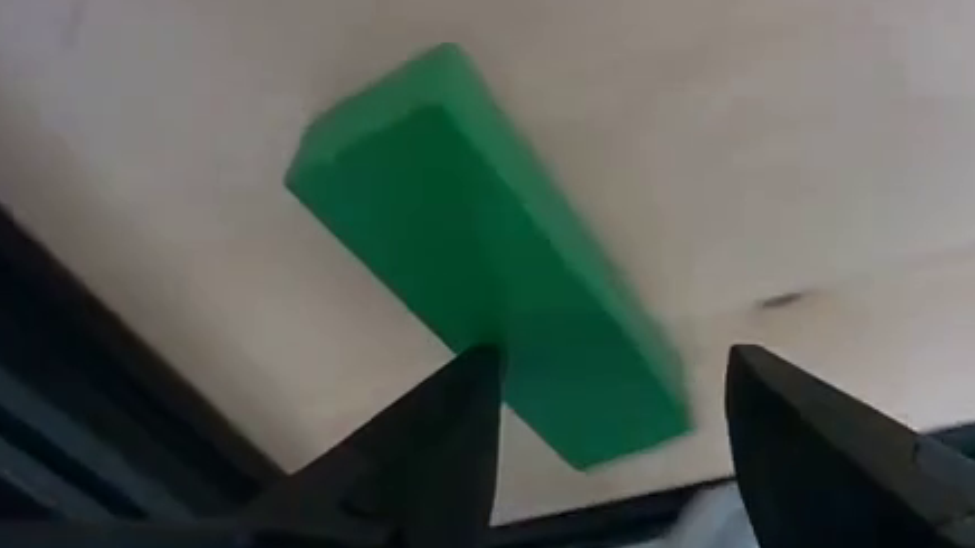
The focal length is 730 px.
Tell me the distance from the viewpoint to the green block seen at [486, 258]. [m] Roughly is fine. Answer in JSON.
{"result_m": 0.11}
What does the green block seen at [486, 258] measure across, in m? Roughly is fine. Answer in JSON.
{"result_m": 0.03}
